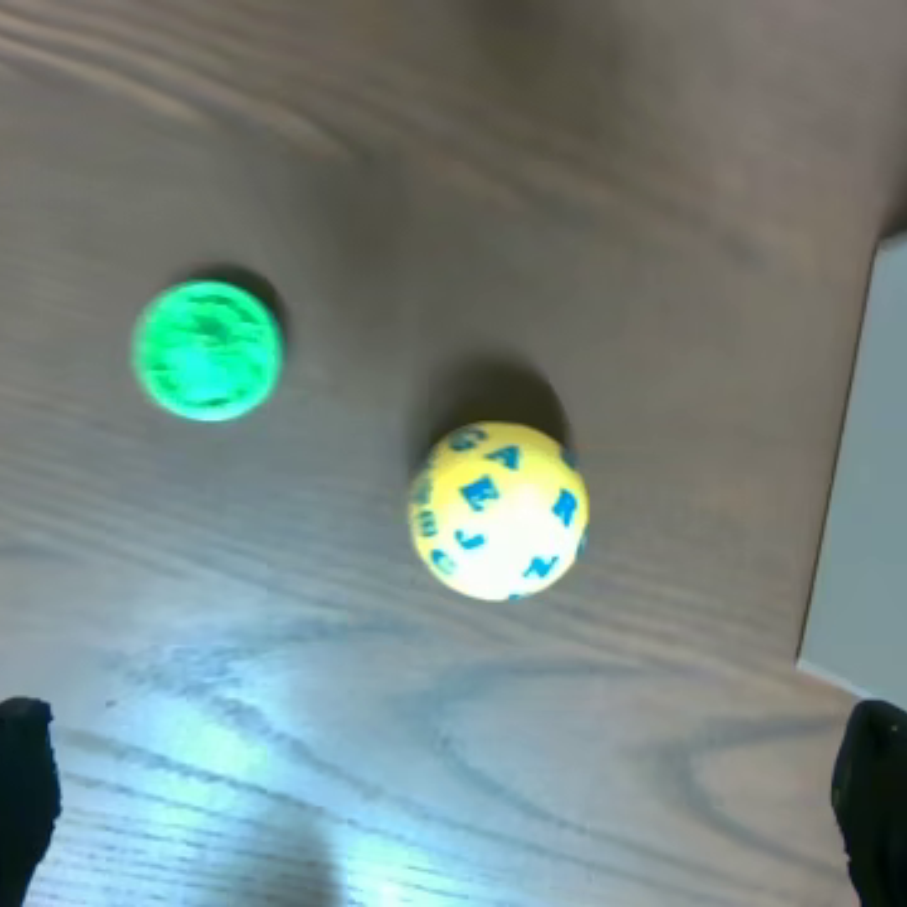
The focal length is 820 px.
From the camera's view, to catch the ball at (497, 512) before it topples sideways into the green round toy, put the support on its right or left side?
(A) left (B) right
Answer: A
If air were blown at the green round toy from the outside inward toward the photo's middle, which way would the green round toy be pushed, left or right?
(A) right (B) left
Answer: A
